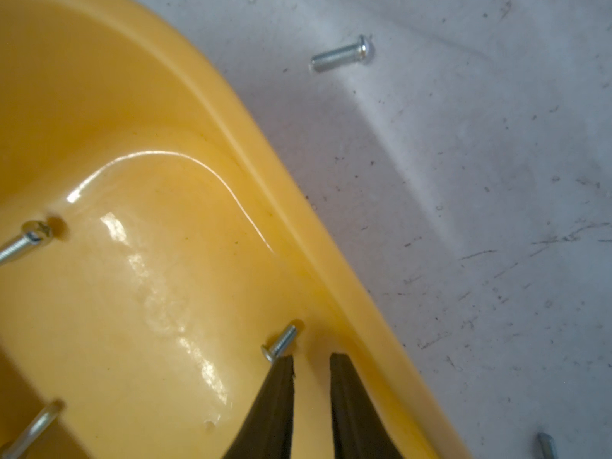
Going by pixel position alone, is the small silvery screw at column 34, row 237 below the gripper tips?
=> no
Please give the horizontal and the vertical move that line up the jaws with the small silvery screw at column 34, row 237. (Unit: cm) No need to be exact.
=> left by 10cm, up by 4cm
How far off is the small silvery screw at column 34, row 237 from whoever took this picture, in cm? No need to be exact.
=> 10cm
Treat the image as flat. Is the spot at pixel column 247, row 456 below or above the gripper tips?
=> below
